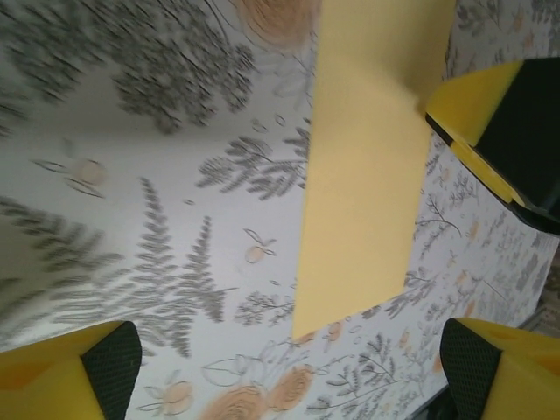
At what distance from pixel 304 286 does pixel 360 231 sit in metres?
0.05

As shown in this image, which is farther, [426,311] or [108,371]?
[426,311]

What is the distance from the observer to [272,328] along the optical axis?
6.72 inches

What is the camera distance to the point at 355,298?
0.694 feet

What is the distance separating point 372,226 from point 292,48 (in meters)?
0.11

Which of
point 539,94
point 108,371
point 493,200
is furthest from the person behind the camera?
point 493,200

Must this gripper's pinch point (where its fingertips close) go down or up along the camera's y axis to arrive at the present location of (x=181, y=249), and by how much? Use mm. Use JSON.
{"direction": "up", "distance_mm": 20}

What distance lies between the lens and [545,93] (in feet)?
0.41

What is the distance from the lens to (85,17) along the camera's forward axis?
9.0cm

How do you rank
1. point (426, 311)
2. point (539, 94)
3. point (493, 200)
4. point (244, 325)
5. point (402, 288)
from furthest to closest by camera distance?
point (493, 200)
point (426, 311)
point (402, 288)
point (244, 325)
point (539, 94)

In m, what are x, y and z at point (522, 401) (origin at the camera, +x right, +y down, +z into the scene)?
(0.044, 0.035, 0.063)

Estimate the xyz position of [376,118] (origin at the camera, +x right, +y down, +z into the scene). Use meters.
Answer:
(0.048, -0.047, 0.176)

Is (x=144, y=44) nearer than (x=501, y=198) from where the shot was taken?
Yes

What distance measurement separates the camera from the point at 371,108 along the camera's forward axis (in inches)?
6.74

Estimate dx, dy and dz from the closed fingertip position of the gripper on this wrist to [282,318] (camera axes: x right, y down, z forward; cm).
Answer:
(-0.2, 2.1, 8.0)

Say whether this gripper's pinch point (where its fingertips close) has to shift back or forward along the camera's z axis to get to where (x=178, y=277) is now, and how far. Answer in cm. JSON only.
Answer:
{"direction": "forward", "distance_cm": 3.6}

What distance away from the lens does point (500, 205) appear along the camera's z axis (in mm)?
326

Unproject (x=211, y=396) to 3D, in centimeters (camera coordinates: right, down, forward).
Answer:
(-3.3, 8.7, 15.8)

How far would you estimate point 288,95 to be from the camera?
0.14 meters

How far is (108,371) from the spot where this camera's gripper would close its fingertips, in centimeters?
4.5

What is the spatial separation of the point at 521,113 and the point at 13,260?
17.6 cm

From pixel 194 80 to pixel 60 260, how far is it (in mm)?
70

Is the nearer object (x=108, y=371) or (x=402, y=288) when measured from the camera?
(x=108, y=371)

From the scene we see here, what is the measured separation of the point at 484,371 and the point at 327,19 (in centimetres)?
13.4

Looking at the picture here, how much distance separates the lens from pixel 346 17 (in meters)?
0.14

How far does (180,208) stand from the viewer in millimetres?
122

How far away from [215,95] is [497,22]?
0.22 meters
